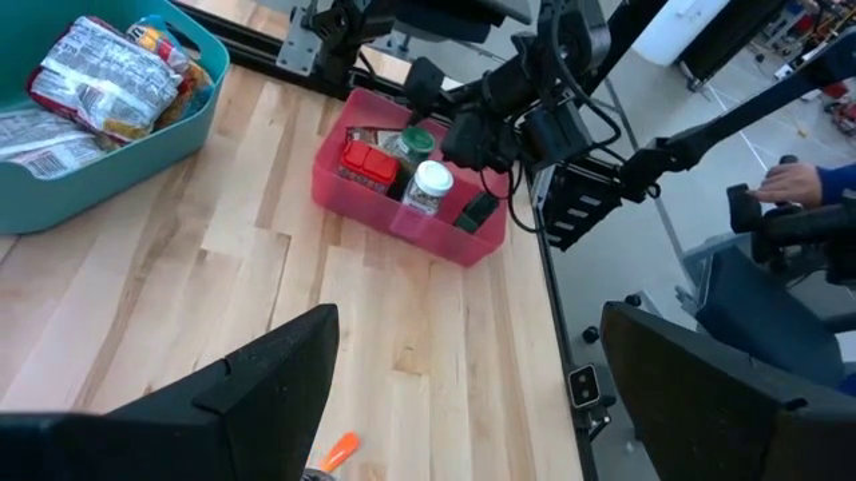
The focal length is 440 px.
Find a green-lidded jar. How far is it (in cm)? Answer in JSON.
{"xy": [416, 142], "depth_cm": 52.9}
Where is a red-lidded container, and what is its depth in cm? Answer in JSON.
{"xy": [364, 166], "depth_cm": 50.3}
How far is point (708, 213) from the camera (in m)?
2.924
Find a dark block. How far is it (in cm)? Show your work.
Pixel: (476, 211)
Opposite edges: (461, 229), (493, 194)
Size in the image = √((493 − 461)² + (229 − 194)²) = 47 px
Physical size ≈ 6.3 cm
Depth = focal length × physical size ÷ size in the image = 440 × 6.3 ÷ 47 = 59.0 cm
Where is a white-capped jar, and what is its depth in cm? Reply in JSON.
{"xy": [428, 187], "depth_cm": 49.6}
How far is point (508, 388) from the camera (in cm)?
51.1
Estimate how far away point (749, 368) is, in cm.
7.0
